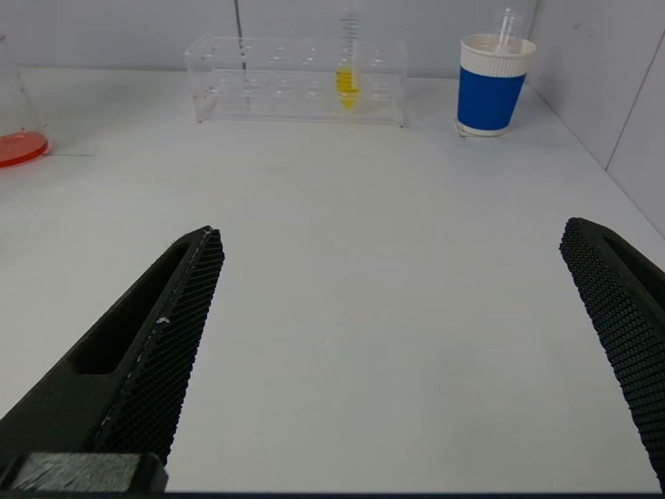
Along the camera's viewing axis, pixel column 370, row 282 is 12.2 inches out.
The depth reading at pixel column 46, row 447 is 2.6 inches.
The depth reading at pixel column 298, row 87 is 23.0 inches.
